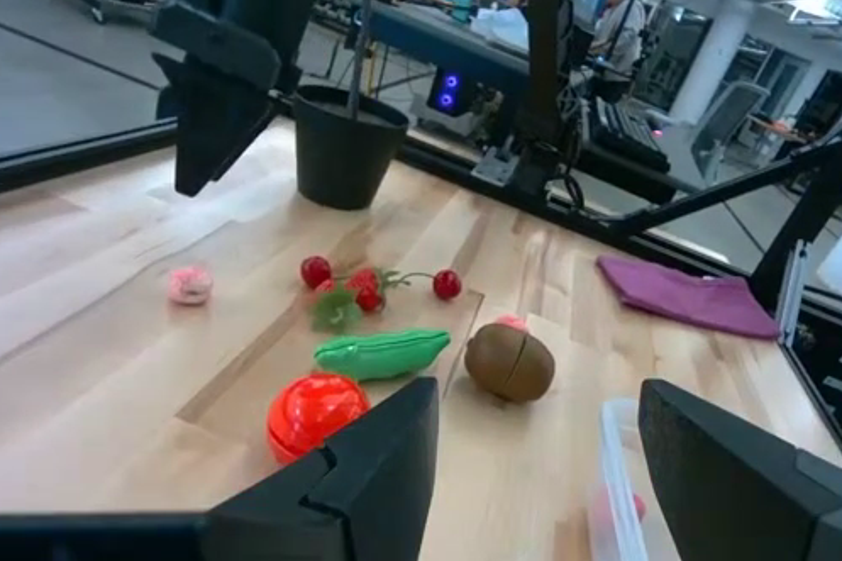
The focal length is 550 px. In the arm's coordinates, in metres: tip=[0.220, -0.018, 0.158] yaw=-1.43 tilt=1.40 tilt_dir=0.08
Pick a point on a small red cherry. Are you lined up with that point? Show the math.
Small red cherry: at (446, 280)
Going straight down, the gripper lands: below the image
Offset right in the image: about 0.001 m
Offset up in the image: about 0.348 m
Image right, in the arm's axes = (cos(yaw), sin(yaw)) = (cos(-1.43), sin(-1.43)) = (0.140, -0.990)
Image up, in the arm's axes = (-sin(yaw), cos(yaw)) = (0.990, 0.140)
Move = offset right * image right + offset up * image up = 0.001 * (0.140, -0.990) + 0.348 * (0.990, 0.140) = (0.345, 0.048) m
Goal = tip + move = (0.220, -0.018) + (0.345, 0.048) = (0.565, 0.030) m
Distance to move = sqrt(0.345^2 + 0.048^2) = 0.348 m
Lined up (within 0.02 m)? 0.348 >= 0.02, so no
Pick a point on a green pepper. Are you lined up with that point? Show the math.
Green pepper: at (378, 356)
Going straight down, the gripper lands: below the image
Offset right in the image: about -0.036 m
Offset up in the image: about 0.210 m
Image right, in the arm's axes = (cos(yaw), sin(yaw)) = (cos(-1.43), sin(-1.43)) = (0.140, -0.990)
Image up, in the arm's axes = (-sin(yaw), cos(yaw)) = (0.990, 0.140)
Move = offset right * image right + offset up * image up = -0.036 * (0.140, -0.990) + 0.210 * (0.990, 0.140) = (0.203, 0.065) m
Goal = tip + move = (0.220, -0.018) + (0.203, 0.065) = (0.423, 0.047) m
Distance to move = sqrt(0.203^2 + 0.065^2) = 0.213 m
Lined up (within 0.02 m)? 0.213 >= 0.02, so no
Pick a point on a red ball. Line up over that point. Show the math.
Red ball: at (322, 402)
Going straight down, the gripper lands: below the image
Offset right in the image: about -0.056 m
Offset up in the image: about 0.135 m
Image right, in the arm's axes = (cos(yaw), sin(yaw)) = (cos(-1.43), sin(-1.43)) = (0.140, -0.990)
Image up, in the arm's axes = (-sin(yaw), cos(yaw)) = (0.990, 0.140)
Move = offset right * image right + offset up * image up = -0.056 * (0.140, -0.990) + 0.135 * (0.990, 0.140) = (0.126, 0.074) m
Goal = tip + move = (0.220, -0.018) + (0.126, 0.074) = (0.346, 0.056) m
Distance to move = sqrt(0.126^2 + 0.074^2) = 0.146 m
Already lined up (within 0.02 m)? 0.146 >= 0.02, so no
